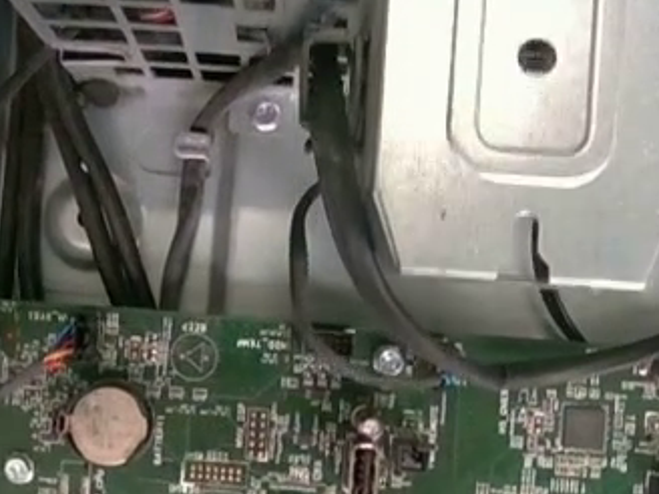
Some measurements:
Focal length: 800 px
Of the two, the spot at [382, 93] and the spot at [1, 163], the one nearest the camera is the spot at [382, 93].
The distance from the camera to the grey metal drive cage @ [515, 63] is 13.2cm.
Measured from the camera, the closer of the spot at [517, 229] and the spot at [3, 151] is the spot at [517, 229].
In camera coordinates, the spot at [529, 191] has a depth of 13.0cm.
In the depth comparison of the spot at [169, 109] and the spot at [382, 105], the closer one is the spot at [382, 105].
